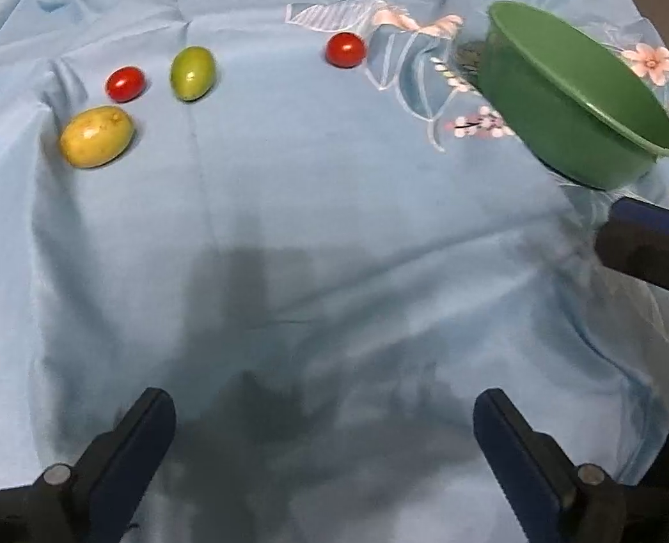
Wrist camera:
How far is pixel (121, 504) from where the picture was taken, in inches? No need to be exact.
3 in

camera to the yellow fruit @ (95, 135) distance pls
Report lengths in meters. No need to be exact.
0.18 m

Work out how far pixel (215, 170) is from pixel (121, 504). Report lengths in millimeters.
184 mm

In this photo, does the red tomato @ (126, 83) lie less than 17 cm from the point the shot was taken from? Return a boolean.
false

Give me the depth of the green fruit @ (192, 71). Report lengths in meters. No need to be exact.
0.22 m

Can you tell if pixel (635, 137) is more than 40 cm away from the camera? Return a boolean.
false

